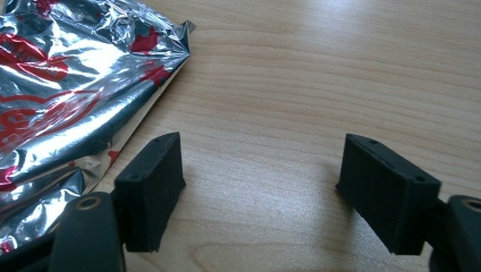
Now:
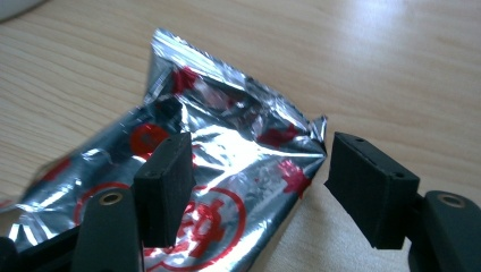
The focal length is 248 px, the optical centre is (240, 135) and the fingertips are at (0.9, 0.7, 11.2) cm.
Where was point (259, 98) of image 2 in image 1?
[126, 9]
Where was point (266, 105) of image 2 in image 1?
[132, 15]
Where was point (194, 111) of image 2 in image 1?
[67, 27]
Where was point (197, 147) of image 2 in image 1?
[70, 59]
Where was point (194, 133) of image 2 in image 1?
[68, 47]
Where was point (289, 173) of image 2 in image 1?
[152, 69]
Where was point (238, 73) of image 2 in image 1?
out of view
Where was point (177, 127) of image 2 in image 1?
[47, 41]
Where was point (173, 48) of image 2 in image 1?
out of view
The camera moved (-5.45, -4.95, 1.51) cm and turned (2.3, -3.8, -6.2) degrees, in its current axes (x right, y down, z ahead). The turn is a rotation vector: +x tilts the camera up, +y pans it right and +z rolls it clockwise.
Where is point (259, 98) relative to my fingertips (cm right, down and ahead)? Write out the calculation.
In image 1: (126, 9)
Lens distortion: small
Corrected for the turn = (126, 9) rotated by (-2.3, 3.8, 6.2) degrees = (160, 14)
Parallax in x = 160 − 259 = -99 px
Pixels from centre = 160 − 240 = -80 px
Depth = (focal length × move right − pixels from centre × move ahead) ÷ parallax = (248 × (-5.45) − (-80) × 1.51) ÷ (-99) = (-1351.6 − (-120.8)) ÷ (-99) = -1230.8 ÷ (-99) = 12.4 cm
Right of the camera = (x − centre x) × depth ÷ focal length = (259 − 240) × 12.4 ÷ 248 = 0.9 cm
Down from the camera = (y − centre y) × depth ÷ focal length = (98 − 135) × 12.4 ÷ 248 = -1.9 cm
Offset = (right, down, depth) − fingertips = (0.9, -1.9, 12.4) − (0.9, 0.7, 11.2) = (0.0, -2.6, 1.2) cm
Between the fingers? no
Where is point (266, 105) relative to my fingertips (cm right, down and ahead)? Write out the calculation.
In image 1: (132, 15)
Lens distortion: small
Corrected for the turn = (132, 15) rotated by (-2.3, 3.8, 6.2) degrees = (165, 20)
Parallax in x = 165 − 266 = -101 px
Pixels from centre = 165 − 240 = -75 px
Depth = (focal length × move right − pixels from centre × move ahead) ÷ parallax = (248 × (-5.45) − (-75) × 1.51) ÷ (-101) = (-1351.6 − (-113.25)) ÷ (-101) = -1238.35 ÷ (-101) = 12.3 cm
Right of the camera = (x − centre x) × depth ÷ focal length = (266 − 240) × 12.3 ÷ 248 = 1.3 cm
Down from the camera = (y − centre y) × depth ÷ focal length = (105 − 135) × 12.3 ÷ 248 = -1.5 cm
Offset = (right, down, depth) − fingertips = (1.3, -1.5, 12.3) − (0.9, 0.7, 11.2) = (0.4, -2.2, 1.1) cm
Between the fingers? no
